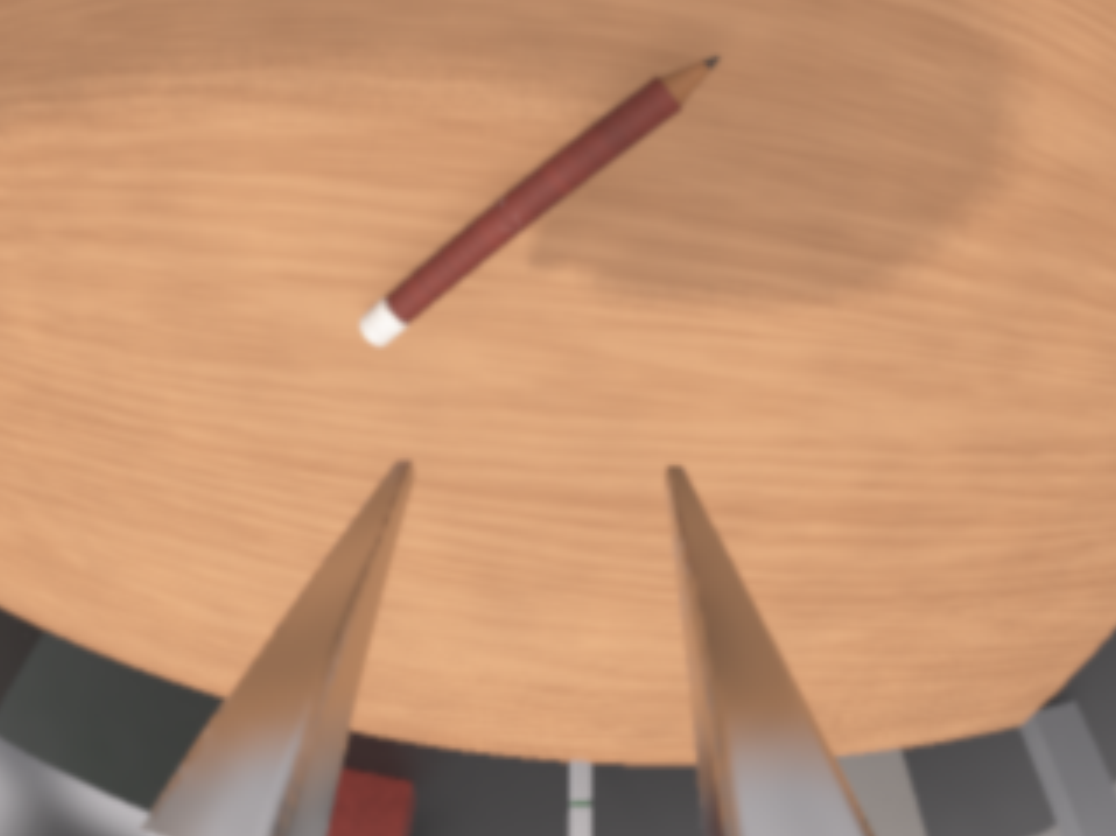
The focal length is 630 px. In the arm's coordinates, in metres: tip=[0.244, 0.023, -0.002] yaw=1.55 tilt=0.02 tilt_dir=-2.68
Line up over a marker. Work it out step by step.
Marker: at (533, 197)
Spot straight below the gripper: (557, 301)
Error right in the picture ~ -0.006 m
Error up in the picture ~ 0.040 m
Picture right, in the arm's axes = (cos(yaw), sin(yaw)) = (cos(1.55), sin(1.55)) = (0.021, 1.000)
Picture up, in the arm's axes = (-sin(yaw), cos(yaw)) = (-1.000, 0.021)
Move = error right * picture right + error up * picture up = -0.006 * (0.021, 1.000) + 0.040 * (-1.000, 0.021) = (-0.040, -0.005) m
Target = tip + move = (0.244, 0.023) + (-0.040, -0.005) = (0.204, 0.018) m
Length of the move = sqrt((-0.040)**2 + (-0.005)**2) = 0.040 m
Lined up to begin with (within 0.02 m)? 0.040 >= 0.02, so no
